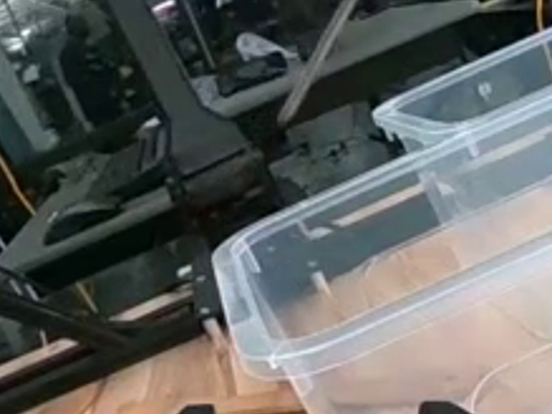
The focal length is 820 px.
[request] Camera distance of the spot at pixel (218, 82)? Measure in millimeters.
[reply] About 1291 millimeters.
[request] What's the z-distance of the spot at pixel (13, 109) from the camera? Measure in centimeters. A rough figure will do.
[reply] Estimated at 381 centimeters.
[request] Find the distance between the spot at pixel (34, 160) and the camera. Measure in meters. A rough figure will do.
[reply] Somewhere near 3.86 meters.
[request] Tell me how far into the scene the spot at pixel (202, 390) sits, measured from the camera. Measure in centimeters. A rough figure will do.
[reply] Maybe 65 centimeters.
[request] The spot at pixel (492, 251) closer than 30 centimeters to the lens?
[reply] no
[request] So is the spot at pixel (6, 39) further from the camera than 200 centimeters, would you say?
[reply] yes
